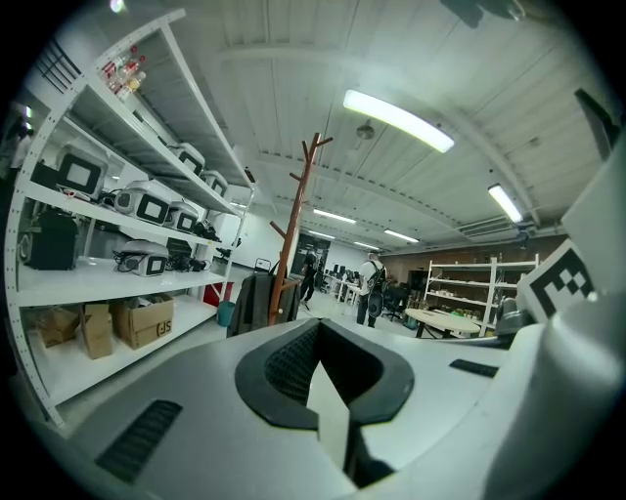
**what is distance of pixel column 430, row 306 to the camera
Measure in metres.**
Maybe 3.476m.

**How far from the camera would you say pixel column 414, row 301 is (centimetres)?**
Approximately 415.4cm.

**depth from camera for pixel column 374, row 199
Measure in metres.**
Maybe 3.208m.

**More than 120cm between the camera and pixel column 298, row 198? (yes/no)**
No

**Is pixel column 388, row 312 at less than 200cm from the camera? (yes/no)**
No

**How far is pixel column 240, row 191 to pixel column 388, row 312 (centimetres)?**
My estimate is 632.7cm.

